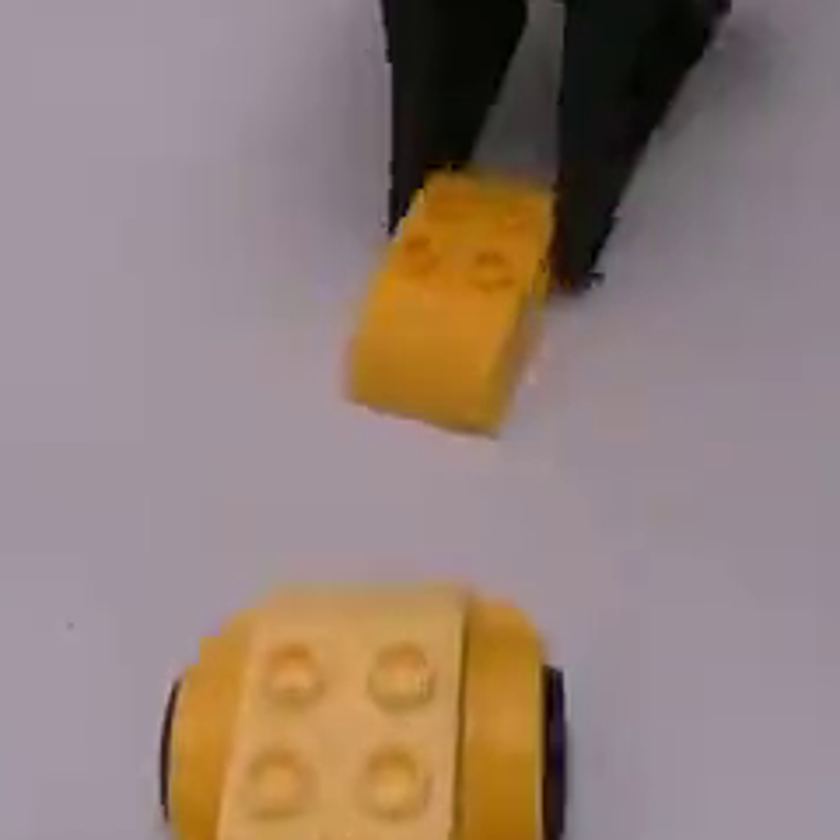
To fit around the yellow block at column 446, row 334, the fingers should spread 3 centimeters.
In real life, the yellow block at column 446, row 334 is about 5 centimeters long.
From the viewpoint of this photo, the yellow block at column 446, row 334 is 27 centimeters away.
